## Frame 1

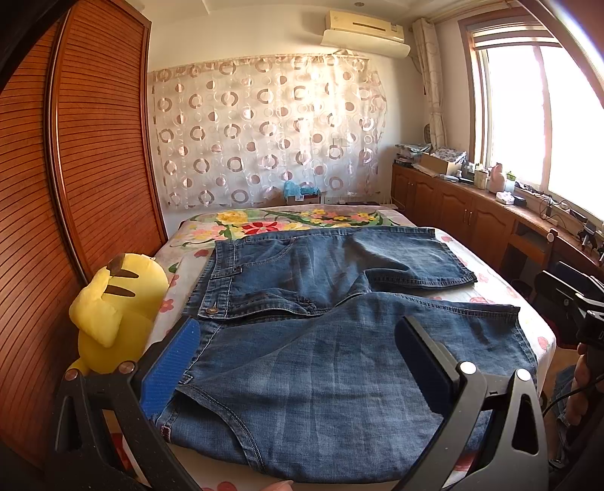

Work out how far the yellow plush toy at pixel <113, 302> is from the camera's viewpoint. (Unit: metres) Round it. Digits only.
0.5
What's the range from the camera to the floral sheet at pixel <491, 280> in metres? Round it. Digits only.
0.4
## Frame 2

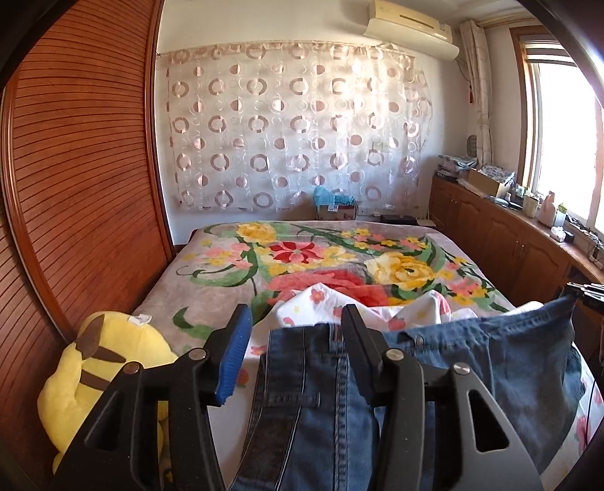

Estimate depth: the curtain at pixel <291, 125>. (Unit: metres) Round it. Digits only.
1.7
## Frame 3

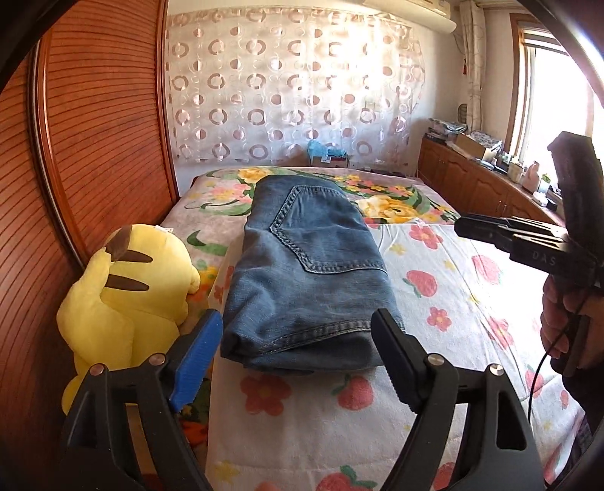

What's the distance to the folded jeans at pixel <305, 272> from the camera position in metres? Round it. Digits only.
0.2
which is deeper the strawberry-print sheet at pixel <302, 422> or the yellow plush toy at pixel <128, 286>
yellow plush toy
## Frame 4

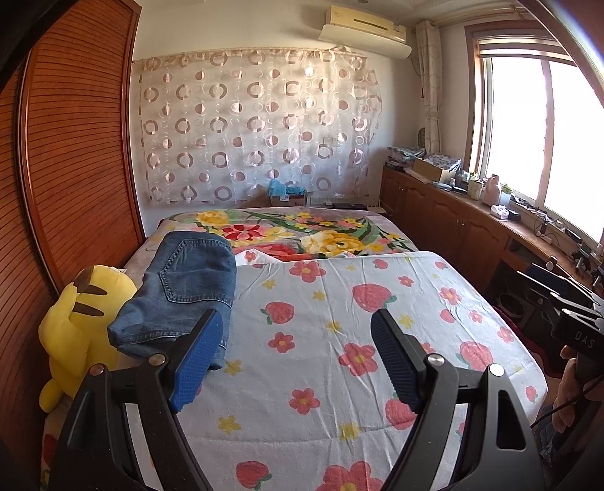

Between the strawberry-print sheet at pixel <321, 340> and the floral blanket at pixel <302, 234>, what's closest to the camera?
strawberry-print sheet
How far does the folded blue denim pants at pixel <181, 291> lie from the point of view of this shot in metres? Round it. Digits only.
0.3
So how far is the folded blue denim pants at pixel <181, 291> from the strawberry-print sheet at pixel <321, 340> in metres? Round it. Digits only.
0.2
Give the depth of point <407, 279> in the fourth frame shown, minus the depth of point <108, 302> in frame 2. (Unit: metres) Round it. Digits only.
-0.1
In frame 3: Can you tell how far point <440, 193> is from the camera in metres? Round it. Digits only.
1.8
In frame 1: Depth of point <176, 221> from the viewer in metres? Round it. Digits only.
2.2
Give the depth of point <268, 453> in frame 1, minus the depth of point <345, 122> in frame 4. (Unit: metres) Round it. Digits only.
-1.8
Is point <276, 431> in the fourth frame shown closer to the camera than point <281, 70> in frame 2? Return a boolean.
true
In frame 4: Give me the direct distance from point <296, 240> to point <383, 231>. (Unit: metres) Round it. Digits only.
0.6
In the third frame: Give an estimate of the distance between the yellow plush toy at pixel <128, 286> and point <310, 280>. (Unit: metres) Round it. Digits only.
0.4
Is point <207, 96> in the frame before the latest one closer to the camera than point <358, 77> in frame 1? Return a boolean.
true
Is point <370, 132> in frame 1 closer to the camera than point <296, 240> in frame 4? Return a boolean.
false
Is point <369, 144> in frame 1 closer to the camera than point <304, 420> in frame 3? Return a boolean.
false
